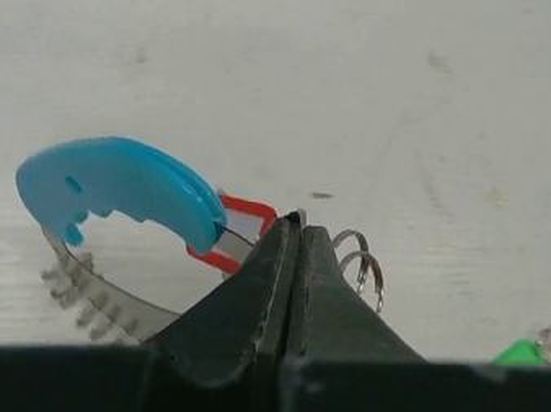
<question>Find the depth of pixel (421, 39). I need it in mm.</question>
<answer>It's 413 mm away.</answer>
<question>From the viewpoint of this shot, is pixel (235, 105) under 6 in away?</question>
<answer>no</answer>
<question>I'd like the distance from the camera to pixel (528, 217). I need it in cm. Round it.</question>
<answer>Close to 42 cm.</answer>
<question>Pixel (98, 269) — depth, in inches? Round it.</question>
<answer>13 in or so.</answer>
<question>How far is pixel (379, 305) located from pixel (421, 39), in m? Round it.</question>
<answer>I get 0.18 m.</answer>
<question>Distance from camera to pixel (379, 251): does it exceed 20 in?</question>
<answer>no</answer>
